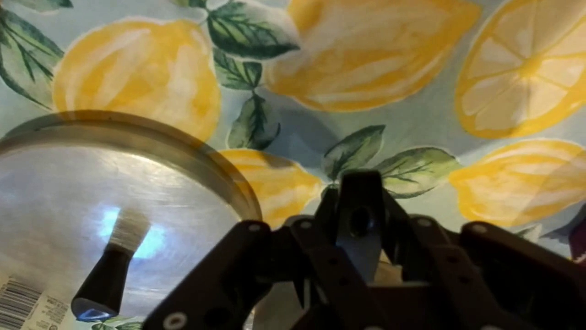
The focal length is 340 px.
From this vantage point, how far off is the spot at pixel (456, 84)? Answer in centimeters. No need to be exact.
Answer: 16
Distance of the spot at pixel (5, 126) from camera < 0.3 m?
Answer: Yes.
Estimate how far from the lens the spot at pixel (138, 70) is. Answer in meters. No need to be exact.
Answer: 0.14
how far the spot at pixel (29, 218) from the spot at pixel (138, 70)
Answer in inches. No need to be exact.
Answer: 4
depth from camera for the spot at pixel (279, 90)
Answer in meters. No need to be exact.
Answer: 0.15
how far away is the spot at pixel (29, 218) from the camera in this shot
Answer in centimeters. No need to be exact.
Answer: 17
